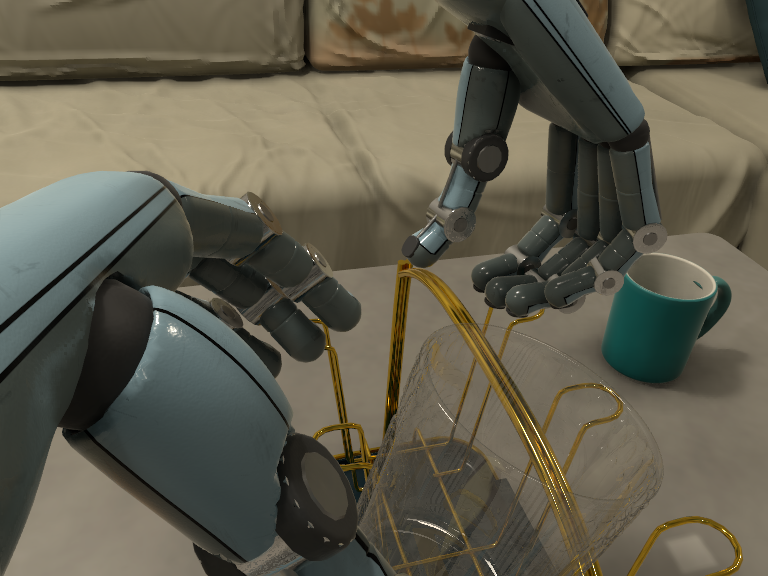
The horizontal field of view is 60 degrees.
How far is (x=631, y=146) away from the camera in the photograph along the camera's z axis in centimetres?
26.6

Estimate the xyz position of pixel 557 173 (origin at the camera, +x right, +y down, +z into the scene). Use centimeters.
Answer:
(8.9, -5.9, 34.1)

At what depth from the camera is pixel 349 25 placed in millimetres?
1420

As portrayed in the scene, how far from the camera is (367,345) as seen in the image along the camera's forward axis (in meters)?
0.631

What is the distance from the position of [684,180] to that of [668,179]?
0.115 ft

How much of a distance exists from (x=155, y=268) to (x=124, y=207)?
0.013 metres

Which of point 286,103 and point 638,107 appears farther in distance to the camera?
point 286,103

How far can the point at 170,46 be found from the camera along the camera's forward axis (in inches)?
53.09

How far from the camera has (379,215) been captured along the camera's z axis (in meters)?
1.074

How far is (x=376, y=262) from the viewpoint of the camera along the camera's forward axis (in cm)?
111.6

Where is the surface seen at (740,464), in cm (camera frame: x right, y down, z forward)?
(28.5, 14.1, 52.8)

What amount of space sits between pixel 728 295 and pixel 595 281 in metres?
0.376

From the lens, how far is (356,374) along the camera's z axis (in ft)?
1.955

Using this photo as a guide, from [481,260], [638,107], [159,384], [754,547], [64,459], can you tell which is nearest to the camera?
[159,384]

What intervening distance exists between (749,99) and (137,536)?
1531 mm

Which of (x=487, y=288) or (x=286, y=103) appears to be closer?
(x=487, y=288)

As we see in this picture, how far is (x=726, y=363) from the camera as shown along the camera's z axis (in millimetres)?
634

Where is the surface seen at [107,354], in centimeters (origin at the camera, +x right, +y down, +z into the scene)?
(-4.1, 1.0, 9.8)

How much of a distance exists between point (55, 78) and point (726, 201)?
1.332m

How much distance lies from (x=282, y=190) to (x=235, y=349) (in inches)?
36.20

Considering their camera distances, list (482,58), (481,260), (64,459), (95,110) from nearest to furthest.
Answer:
1. (482,58)
2. (64,459)
3. (481,260)
4. (95,110)

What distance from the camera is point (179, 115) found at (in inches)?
48.20

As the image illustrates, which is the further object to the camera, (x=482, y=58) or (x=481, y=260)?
(x=481, y=260)
